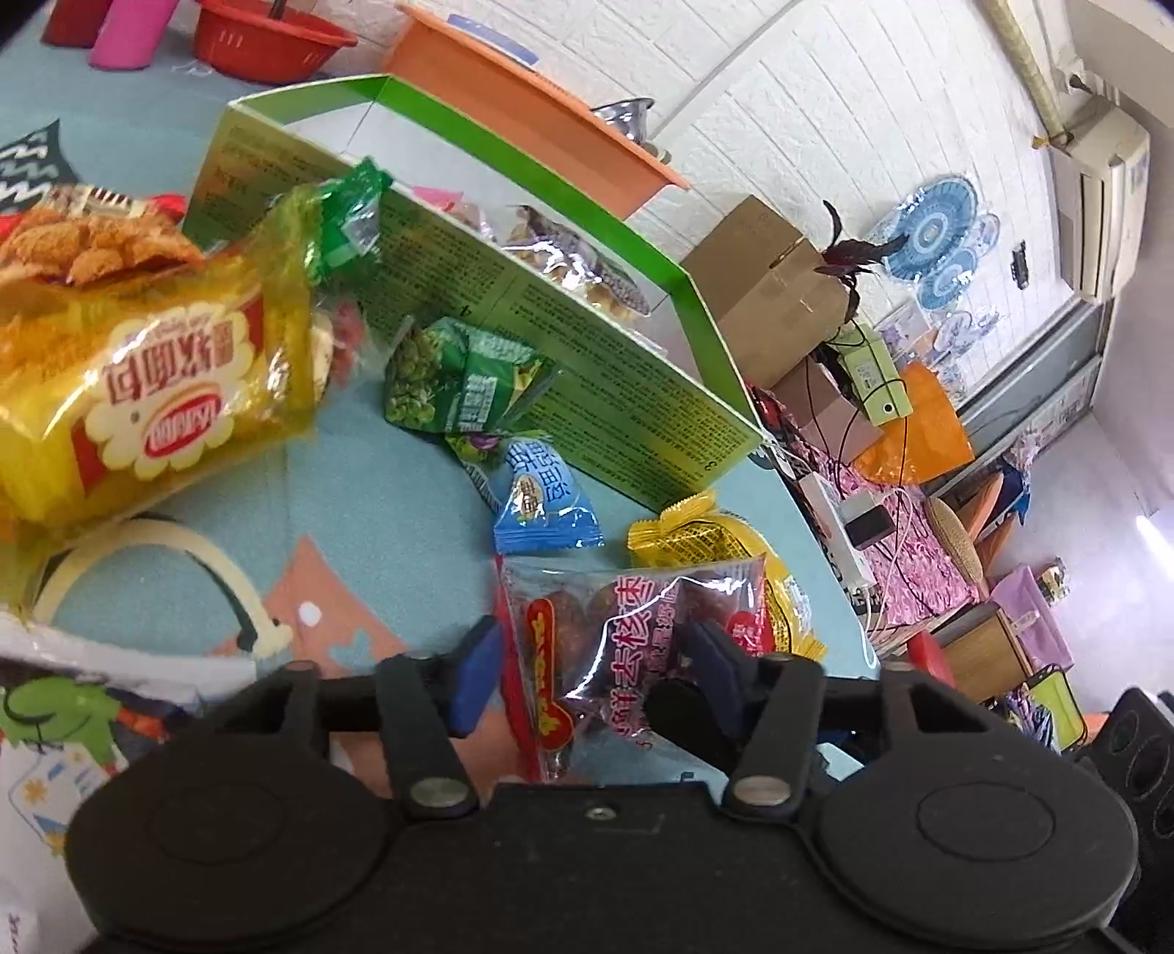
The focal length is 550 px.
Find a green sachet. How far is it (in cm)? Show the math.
Position in the image: (463, 375)
Edge pixels: (439, 437), (489, 331)
Size in pixels = √((489 - 439)² + (437 - 331)²) = 117 px
Real size ≈ 4.2 cm
Distance from the camera = focal length × real size / size in pixels = 550 × 4.2 / 117 = 19.7 cm
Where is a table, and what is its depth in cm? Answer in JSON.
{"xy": [379, 526], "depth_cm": 16.2}
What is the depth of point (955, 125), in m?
0.692
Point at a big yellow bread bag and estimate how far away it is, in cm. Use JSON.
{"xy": [141, 396], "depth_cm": 6.9}
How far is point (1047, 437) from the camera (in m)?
2.534
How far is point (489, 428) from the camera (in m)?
0.196
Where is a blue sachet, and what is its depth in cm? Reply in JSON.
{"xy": [544, 506], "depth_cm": 18.8}
